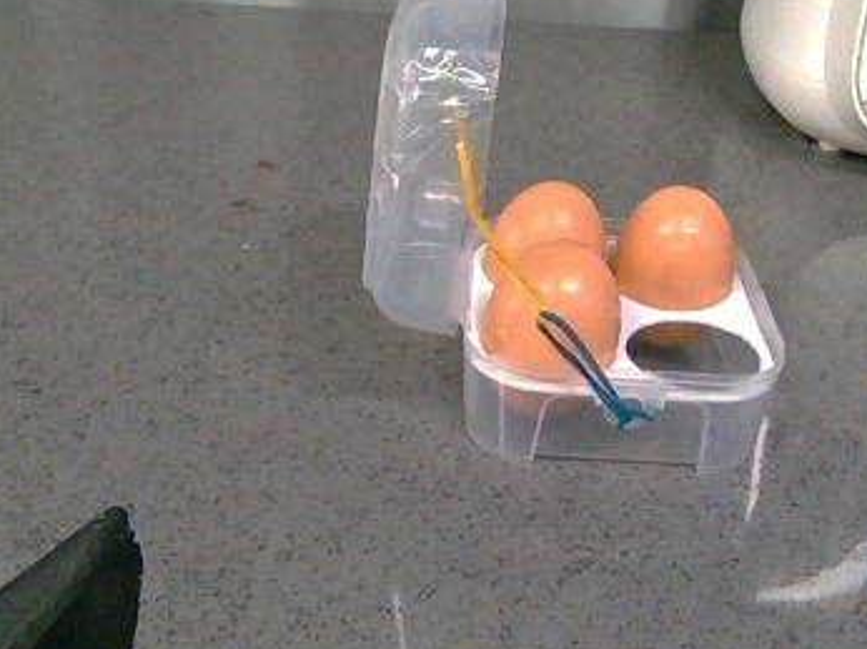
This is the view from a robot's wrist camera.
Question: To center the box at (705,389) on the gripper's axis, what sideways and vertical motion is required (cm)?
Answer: right 6.5cm, then down 9.2cm

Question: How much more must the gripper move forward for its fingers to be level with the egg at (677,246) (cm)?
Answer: 21.6cm

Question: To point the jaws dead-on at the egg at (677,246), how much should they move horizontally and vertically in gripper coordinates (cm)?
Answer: right 6.3cm, then down 6.6cm

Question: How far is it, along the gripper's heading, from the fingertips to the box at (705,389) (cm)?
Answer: 17.0cm

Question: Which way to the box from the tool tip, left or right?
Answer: right

